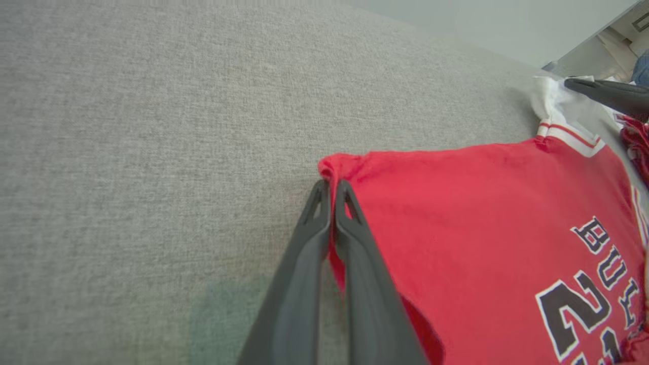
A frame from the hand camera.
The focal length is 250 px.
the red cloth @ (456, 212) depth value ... 16 cm.
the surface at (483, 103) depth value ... 24 cm.
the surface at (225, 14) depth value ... 17 cm.
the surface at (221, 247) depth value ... 11 cm.
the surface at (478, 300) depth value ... 14 cm.
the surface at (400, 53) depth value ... 23 cm.
